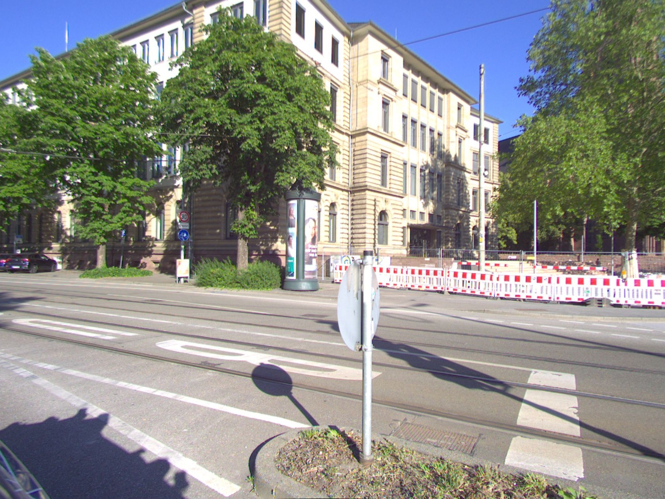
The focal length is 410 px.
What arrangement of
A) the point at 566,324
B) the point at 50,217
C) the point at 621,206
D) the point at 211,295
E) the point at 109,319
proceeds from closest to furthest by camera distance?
1. the point at 109,319
2. the point at 566,324
3. the point at 211,295
4. the point at 621,206
5. the point at 50,217

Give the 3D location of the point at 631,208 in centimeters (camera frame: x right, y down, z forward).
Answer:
(2050, -274, 2859)

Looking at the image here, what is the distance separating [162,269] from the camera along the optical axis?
31193 mm

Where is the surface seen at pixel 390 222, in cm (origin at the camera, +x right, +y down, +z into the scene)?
(495, -228, 3555)

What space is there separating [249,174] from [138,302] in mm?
8667

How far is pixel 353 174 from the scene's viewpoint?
33742 mm

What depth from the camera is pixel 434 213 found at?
42.6 m

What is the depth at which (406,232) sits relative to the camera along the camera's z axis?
126 feet

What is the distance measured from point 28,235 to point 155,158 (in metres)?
23.3

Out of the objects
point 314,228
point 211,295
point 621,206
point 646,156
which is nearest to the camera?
point 211,295

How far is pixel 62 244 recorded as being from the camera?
38508 mm

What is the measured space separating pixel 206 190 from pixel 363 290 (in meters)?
14.9

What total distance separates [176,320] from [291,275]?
29.9ft

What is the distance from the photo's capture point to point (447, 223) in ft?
144

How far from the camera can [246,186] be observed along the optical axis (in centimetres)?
2254

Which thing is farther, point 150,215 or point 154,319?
point 150,215

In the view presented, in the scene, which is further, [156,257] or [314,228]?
[156,257]

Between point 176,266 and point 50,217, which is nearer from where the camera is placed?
point 176,266

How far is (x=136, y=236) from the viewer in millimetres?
33492

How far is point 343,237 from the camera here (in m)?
33.0

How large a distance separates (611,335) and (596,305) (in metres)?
7.66

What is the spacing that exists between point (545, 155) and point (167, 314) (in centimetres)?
2903

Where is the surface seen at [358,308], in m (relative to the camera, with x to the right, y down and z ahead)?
(0.80, 1.81, 13.03)
